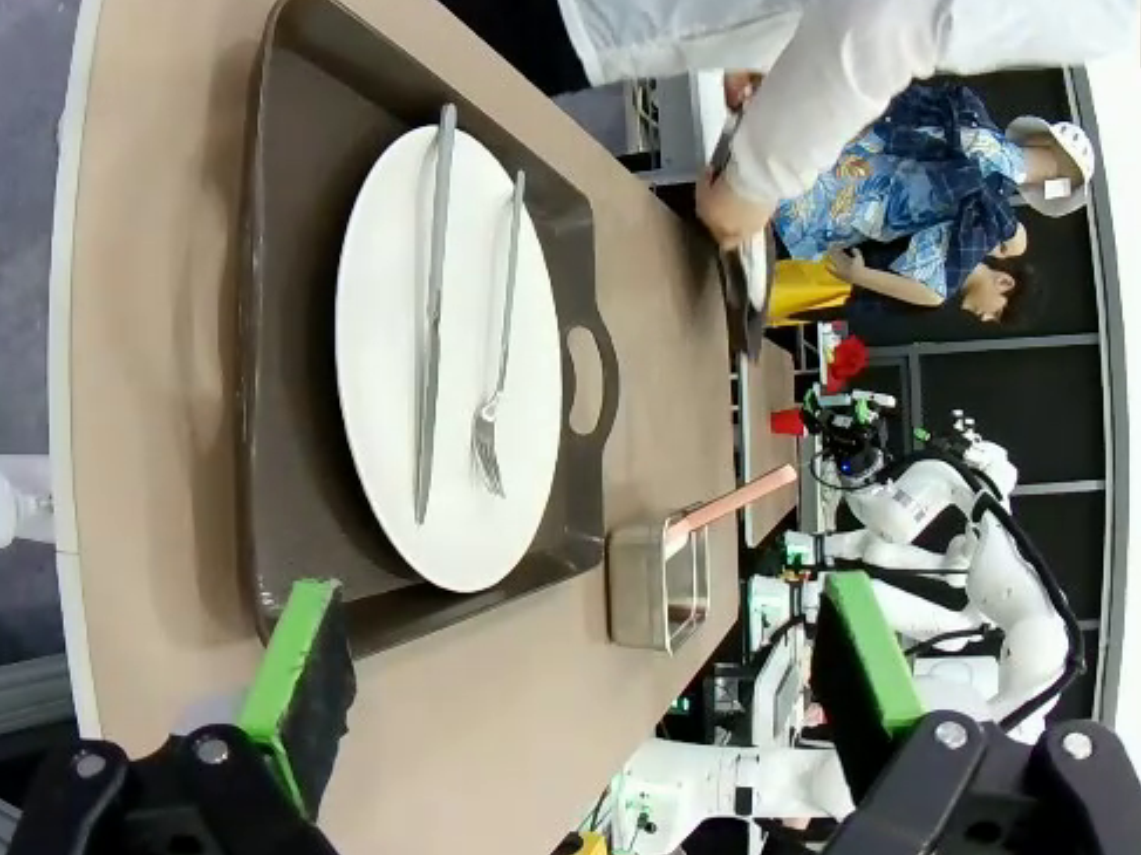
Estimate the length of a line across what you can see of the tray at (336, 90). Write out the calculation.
Physical size ≈ 28.6 cm
Edge pixels: (427, 69), (427, 631)
Apparent size = 631 − 69 = 562 px
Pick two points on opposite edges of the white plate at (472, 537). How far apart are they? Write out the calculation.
Physical size ≈ 20.1 cm
Edge pixels: (448, 207), (448, 589)
Apparent size = 589 − 207 = 382 px
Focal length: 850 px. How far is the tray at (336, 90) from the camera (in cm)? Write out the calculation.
Distance from the camera = focal length × physical size ÷ apparent size = 850 × 28.6 ÷ 562 = 43.3 cm
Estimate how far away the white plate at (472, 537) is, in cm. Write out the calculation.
Distance from the camera = focal length × physical size ÷ apparent size = 850 × 20.1 ÷ 382 = 44.7 cm
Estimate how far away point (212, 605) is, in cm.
30.1
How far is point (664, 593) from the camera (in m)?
0.698
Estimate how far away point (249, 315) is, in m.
0.315
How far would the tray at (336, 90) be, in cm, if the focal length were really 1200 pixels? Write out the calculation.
Distance from the camera = focal length × physical size ÷ apparent size = 1200 × 28.6 ÷ 562 = 61.1 cm
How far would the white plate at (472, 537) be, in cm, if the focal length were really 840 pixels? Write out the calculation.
Distance from the camera = focal length × physical size ÷ apparent size = 840 × 20.1 ÷ 382 = 44.2 cm
